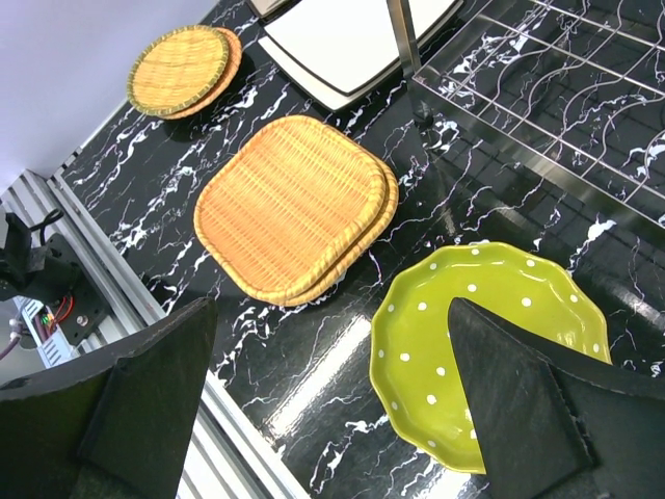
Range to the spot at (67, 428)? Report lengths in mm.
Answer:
The depth is 67 millimetres.
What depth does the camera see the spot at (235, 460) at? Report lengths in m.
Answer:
Roughly 0.407 metres.
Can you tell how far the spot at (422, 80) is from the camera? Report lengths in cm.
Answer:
It's roughly 41.9 centimetres from the lens.
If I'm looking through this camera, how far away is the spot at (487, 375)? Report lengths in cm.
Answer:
11.1 centimetres.
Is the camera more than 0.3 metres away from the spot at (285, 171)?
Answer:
Yes.
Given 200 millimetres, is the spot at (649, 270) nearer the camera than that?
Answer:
No.
